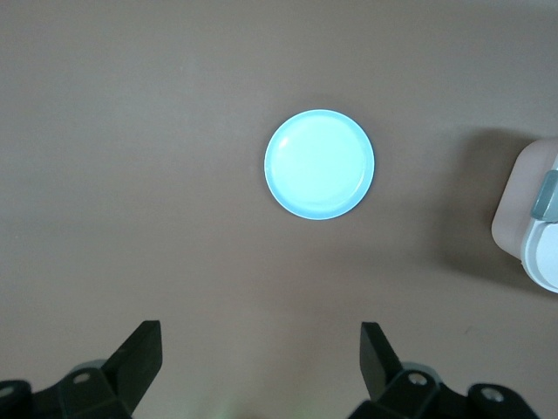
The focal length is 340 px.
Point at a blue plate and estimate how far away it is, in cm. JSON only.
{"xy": [318, 166], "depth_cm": 58.6}
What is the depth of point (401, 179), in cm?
58.6
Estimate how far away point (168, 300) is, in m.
0.655
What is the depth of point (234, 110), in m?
0.588
